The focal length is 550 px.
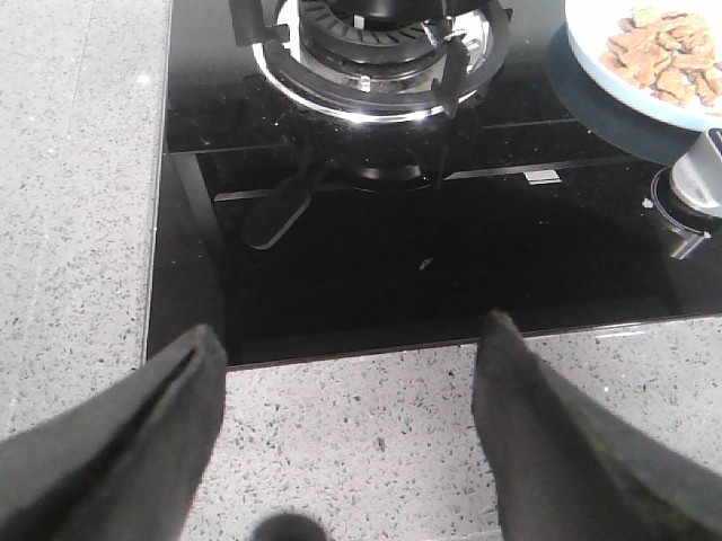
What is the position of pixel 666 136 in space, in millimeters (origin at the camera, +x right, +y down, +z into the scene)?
(196, -70, 359)

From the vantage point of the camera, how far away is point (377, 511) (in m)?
0.238

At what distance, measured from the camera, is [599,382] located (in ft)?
0.889

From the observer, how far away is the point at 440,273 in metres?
0.300

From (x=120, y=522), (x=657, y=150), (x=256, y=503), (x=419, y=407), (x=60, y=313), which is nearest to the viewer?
(x=120, y=522)

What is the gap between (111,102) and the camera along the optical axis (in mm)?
369

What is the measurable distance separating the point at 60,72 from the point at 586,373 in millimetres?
381

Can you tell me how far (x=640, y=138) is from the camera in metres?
0.358

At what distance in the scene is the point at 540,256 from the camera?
30.8 centimetres

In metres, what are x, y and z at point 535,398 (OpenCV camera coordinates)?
(0.029, 0.025, 0.092)

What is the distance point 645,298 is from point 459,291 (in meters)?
0.098

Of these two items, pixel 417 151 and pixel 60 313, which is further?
pixel 417 151

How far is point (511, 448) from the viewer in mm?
98

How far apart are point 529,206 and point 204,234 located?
7.41 inches

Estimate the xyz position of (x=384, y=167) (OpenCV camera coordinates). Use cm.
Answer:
(1.4, -4.8, 34.0)

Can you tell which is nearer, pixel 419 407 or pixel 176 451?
pixel 176 451

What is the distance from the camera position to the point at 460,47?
0.305m

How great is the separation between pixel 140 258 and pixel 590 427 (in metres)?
0.273

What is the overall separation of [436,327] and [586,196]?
128mm

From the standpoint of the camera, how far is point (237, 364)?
270mm

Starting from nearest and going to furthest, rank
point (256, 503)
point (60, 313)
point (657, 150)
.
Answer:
point (256, 503) → point (60, 313) → point (657, 150)

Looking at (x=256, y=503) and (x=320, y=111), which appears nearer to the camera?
(x=256, y=503)
